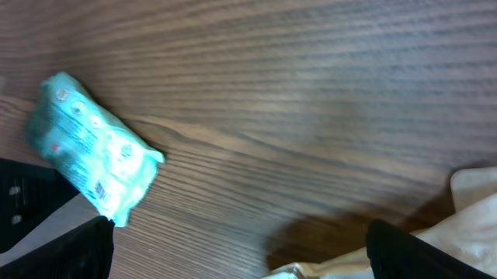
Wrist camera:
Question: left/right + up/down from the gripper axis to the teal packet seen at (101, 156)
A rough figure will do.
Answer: 12 cm left, 3 cm down.

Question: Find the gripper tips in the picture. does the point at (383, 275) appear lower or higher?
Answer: Lower.

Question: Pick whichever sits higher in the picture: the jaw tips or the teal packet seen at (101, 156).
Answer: The teal packet seen at (101, 156).

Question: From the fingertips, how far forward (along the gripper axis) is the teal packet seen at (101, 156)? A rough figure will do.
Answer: 11 cm.

